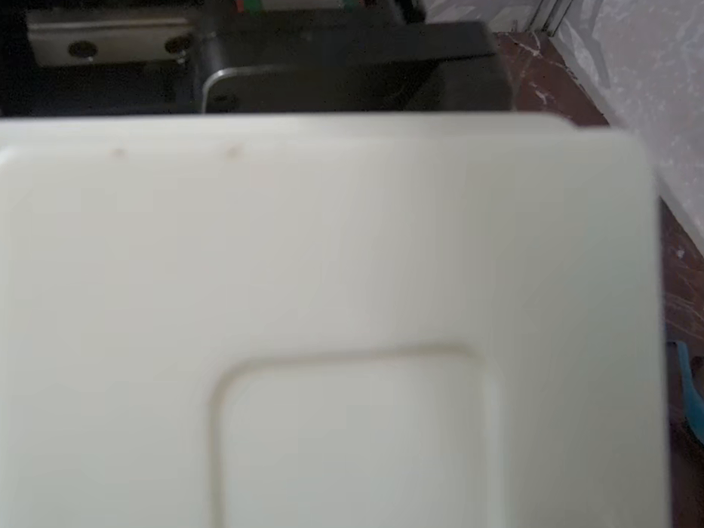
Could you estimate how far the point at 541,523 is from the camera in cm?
6.1

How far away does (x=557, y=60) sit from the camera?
27.65 inches

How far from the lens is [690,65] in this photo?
593 mm

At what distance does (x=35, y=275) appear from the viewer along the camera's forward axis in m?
0.045

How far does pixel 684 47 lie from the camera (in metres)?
0.598

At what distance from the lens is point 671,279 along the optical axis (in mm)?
522

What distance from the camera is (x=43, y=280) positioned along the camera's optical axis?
45 millimetres

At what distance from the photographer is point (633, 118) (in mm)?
663

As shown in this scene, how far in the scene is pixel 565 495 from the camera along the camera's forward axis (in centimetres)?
6.2

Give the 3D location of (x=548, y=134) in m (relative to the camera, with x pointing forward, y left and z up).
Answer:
(0.061, -0.022, 0.014)
